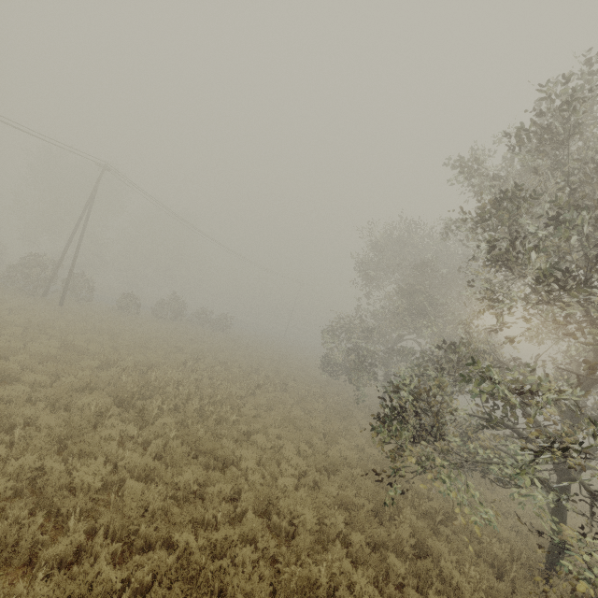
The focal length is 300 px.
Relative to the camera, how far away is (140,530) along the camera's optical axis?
5582 mm

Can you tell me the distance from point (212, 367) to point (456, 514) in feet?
42.5

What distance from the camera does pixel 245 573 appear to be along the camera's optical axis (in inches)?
205

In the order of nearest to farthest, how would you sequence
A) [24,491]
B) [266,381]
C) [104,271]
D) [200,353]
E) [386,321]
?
[24,491] < [266,381] < [386,321] < [200,353] < [104,271]

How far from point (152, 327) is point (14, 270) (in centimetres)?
1127

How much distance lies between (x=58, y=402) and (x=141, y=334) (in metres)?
14.4

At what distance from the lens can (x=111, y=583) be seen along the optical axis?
4555mm

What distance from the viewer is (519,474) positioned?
4629 mm

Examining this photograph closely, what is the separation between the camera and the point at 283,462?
9305 mm

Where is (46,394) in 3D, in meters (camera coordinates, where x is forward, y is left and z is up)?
(9.19, 7.77, -2.94)

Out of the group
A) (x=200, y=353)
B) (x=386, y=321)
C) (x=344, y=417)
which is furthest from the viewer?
(x=200, y=353)

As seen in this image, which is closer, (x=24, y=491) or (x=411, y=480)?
(x=24, y=491)

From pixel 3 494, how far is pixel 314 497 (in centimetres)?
653

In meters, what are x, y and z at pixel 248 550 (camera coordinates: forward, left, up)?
(5.68, 0.97, -4.78)

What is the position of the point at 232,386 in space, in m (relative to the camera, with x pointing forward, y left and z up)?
(15.69, 3.51, -4.58)

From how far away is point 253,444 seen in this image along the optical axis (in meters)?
10.7

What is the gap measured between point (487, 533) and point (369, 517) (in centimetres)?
341

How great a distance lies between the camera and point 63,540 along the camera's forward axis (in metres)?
4.73

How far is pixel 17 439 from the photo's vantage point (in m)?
7.02

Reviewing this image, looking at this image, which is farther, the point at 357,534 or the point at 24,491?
the point at 357,534

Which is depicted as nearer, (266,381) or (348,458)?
(348,458)

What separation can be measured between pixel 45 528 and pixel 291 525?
480 cm
